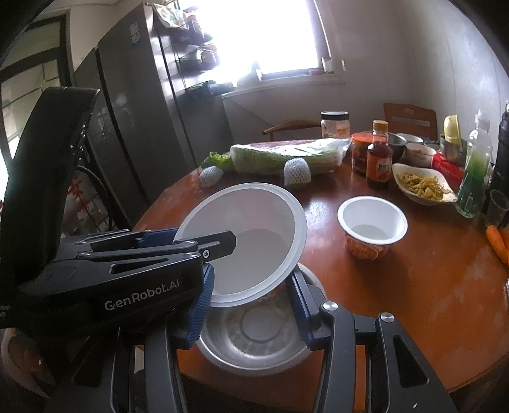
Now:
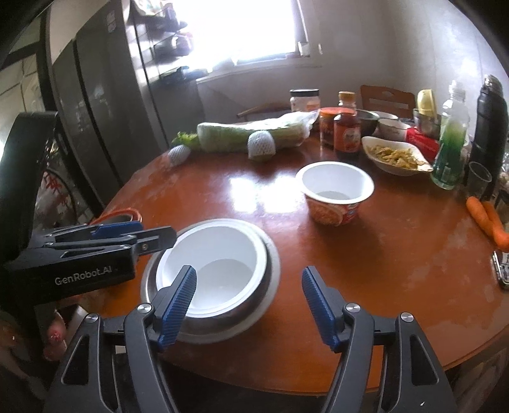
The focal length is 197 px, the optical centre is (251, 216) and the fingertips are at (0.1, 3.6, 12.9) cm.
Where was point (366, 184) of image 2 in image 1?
[400, 221]
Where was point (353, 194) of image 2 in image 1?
[389, 231]
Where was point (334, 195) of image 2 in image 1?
[371, 232]
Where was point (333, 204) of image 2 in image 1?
[372, 243]
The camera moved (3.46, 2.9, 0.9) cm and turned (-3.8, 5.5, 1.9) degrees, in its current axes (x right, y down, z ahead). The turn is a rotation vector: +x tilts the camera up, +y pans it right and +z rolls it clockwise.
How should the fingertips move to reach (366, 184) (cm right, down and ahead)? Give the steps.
Same point in image 1: (400, 221)
Lens distortion: too large to triangulate
Depth ≈ 23.4 cm
Right of the camera ≈ 15.8 cm
Down from the camera ≈ -4.5 cm
From the fingertips = (right, down, depth) − fingertips = (15.8, -4.5, 23.4) − (0.1, 3.6, 12.9) = (15.7, -8.1, 10.5) cm
Between the fingers? no
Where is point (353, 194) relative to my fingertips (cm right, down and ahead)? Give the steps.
Same point in image 1: (389, 231)
Lens distortion: too large to triangulate
Depth ≈ 26.9 cm
Right of the camera ≈ 15.6 cm
Down from the camera ≈ -3.4 cm
From the fingertips = (right, down, depth) − fingertips = (15.6, -3.4, 26.9) − (0.1, 3.6, 12.9) = (15.5, -7.0, 14.0) cm
Between the fingers? no
